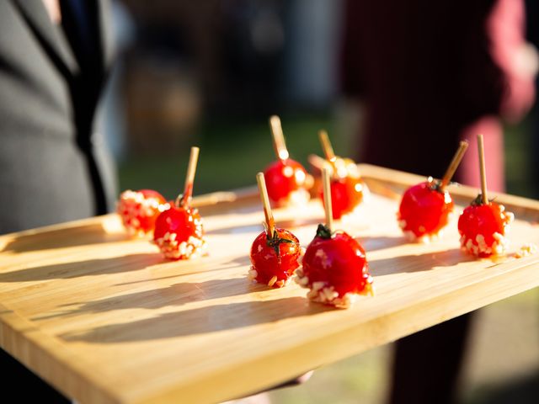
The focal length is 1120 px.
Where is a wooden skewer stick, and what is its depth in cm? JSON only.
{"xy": [482, 169], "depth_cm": 50.7}
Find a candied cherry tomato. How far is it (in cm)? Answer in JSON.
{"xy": [334, 268], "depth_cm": 44.7}
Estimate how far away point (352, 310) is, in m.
0.439
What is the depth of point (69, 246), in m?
0.532
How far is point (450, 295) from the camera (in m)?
0.450
